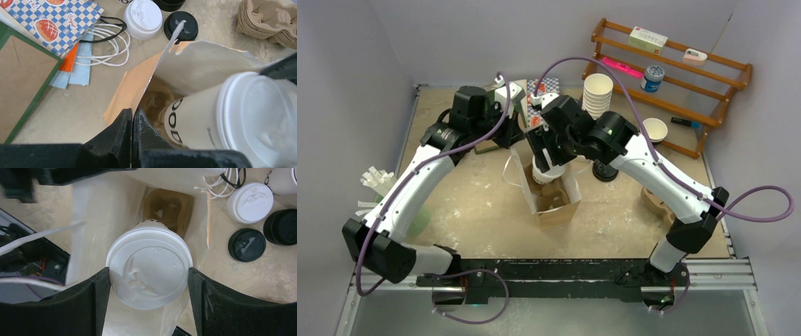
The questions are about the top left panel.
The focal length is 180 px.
<question>Q: distance between the paper bag near (210, 63) and the black lid near (189, 29) (centimeters)?</question>
<answer>Around 28.4 cm.</answer>
<question>From the camera, how far is the paper bag near (210, 63) (centimeters)?</question>
<answer>Around 19.9 cm.</answer>
<question>In terms of distance to the camera, which is greater: the white-lidded cup near (191, 119) or the black lid near (189, 29)?</question>
<answer>The black lid.</answer>
<question>I want to know how far the white-lidded cup near (191, 119) is from the surface at (57, 128). Measure in centimeters.</question>
<answer>Around 30.5 cm.</answer>
<question>If I'm looking through this camera, how far away is the surface at (151, 30) (centimeters)?</question>
<answer>Around 41.3 cm.</answer>
